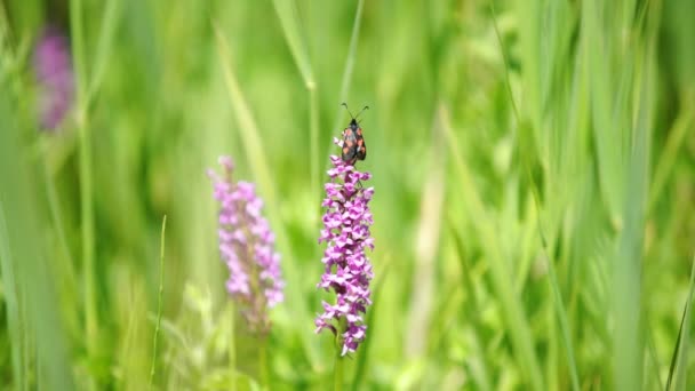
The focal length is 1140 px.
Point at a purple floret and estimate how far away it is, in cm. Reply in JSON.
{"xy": [348, 254], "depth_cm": 43.5}
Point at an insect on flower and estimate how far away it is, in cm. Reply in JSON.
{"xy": [353, 140], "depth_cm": 44.0}
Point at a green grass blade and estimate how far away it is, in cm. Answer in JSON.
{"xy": [265, 186], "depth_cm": 58.2}
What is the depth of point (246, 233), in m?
0.513
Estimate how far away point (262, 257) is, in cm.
51.6
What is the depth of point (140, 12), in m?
0.758
